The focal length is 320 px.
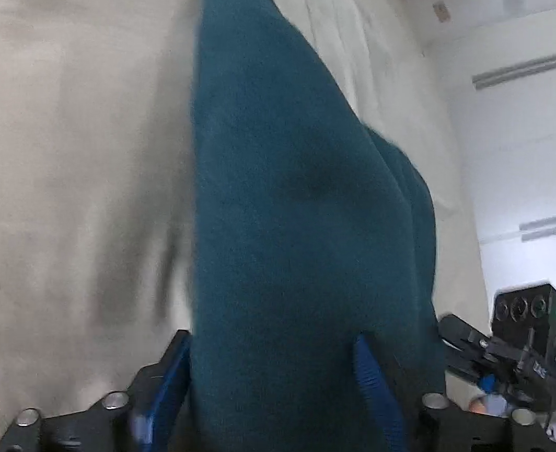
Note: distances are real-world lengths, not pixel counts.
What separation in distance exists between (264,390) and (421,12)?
94.05 inches

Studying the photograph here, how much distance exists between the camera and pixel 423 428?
65 millimetres

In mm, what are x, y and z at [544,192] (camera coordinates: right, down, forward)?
(1517, -231, 1385)

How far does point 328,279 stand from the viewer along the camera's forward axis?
0.436 ft

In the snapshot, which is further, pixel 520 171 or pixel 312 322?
pixel 520 171

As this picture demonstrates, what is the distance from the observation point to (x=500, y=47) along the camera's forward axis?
1.57 meters

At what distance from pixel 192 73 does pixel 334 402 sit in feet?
0.55

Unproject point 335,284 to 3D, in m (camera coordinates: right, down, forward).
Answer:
(0.024, 0.024, 0.134)

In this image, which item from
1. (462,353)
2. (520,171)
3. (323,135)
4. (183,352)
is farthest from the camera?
(520,171)

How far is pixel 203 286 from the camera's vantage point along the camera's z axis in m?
0.12

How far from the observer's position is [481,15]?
5.169 ft

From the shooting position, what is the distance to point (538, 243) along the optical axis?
1.40 meters

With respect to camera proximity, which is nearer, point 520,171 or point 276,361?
point 276,361

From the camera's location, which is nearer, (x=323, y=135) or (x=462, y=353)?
(x=323, y=135)

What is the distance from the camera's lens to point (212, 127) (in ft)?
0.44

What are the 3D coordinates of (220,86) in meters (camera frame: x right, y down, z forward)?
(-0.026, -0.066, 0.140)

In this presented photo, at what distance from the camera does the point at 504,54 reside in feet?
5.09

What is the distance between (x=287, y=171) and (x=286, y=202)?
0.043 ft

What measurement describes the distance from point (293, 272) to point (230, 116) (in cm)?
7.1

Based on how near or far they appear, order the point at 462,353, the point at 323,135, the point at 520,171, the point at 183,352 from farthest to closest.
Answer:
the point at 520,171 > the point at 462,353 > the point at 323,135 > the point at 183,352

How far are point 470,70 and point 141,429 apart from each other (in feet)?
7.82

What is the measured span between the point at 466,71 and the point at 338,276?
228.7 cm

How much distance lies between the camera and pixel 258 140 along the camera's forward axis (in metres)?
0.13
